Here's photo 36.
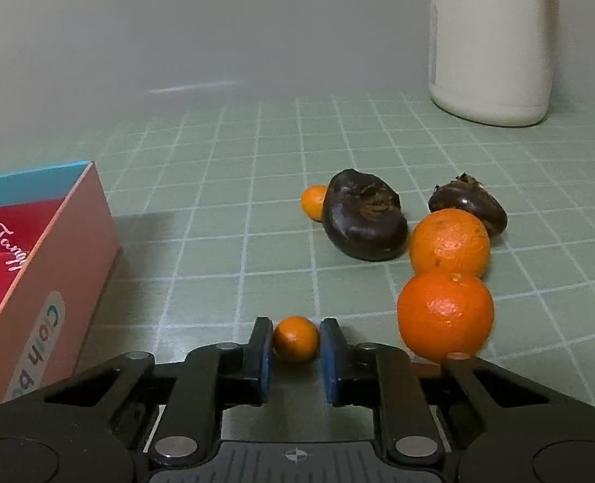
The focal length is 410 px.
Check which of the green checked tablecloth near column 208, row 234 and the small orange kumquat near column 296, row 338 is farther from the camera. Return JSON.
{"estimate": "green checked tablecloth"}
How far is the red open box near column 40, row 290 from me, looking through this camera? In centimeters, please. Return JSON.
{"estimate_cm": 14.0}
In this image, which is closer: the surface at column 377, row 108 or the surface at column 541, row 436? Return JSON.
{"estimate": "surface at column 541, row 436"}
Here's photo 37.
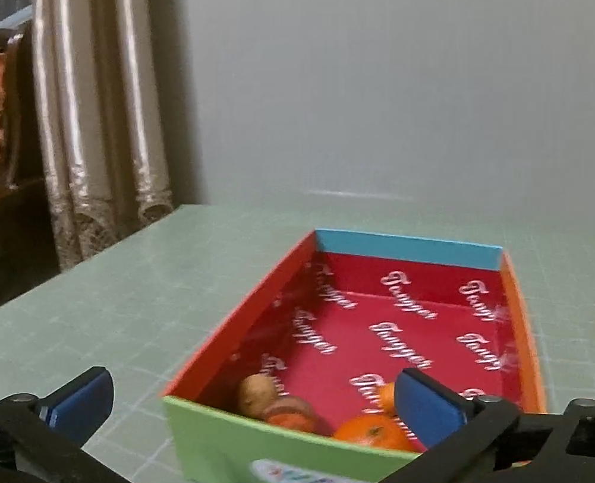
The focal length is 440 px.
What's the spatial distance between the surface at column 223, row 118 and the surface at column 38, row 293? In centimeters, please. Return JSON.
{"estimate_cm": 41.7}
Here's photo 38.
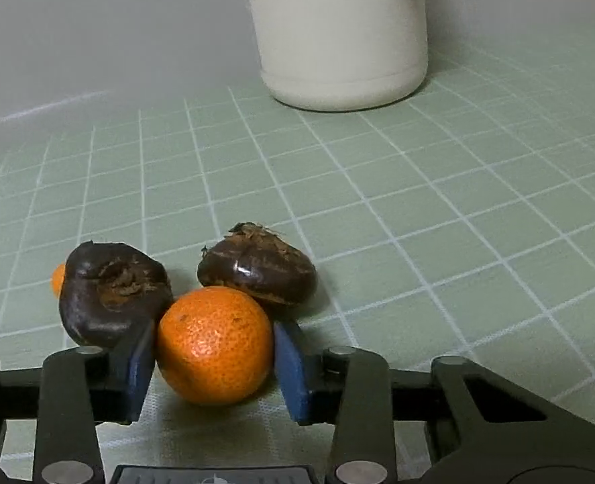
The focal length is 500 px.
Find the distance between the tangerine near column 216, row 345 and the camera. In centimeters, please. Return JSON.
{"estimate_cm": 14.2}
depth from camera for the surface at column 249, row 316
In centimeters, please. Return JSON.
{"estimate_cm": 15.0}
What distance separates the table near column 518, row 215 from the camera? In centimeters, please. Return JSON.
{"estimate_cm": 22.3}
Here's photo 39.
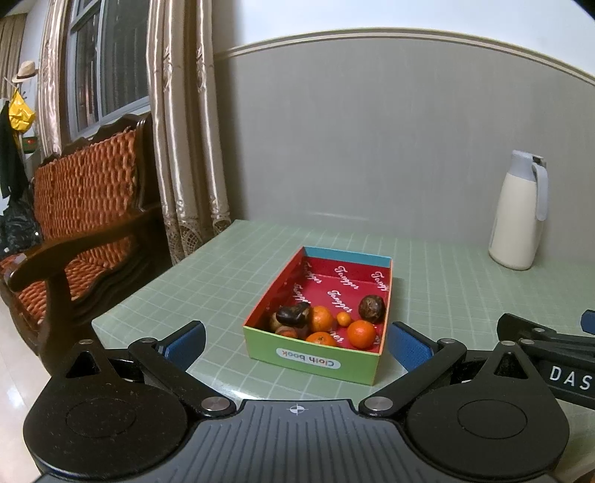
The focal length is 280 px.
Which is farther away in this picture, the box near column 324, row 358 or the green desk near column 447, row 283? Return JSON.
{"estimate": "green desk"}
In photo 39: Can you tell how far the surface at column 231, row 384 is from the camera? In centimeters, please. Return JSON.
{"estimate_cm": 30.3}
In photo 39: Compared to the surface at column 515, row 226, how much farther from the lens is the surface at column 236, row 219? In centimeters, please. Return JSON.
{"estimate_cm": 37.7}
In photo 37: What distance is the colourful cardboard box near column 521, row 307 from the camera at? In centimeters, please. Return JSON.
{"estimate_cm": 24.5}
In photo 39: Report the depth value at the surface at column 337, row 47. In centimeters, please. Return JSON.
{"estimate_cm": 56.3}
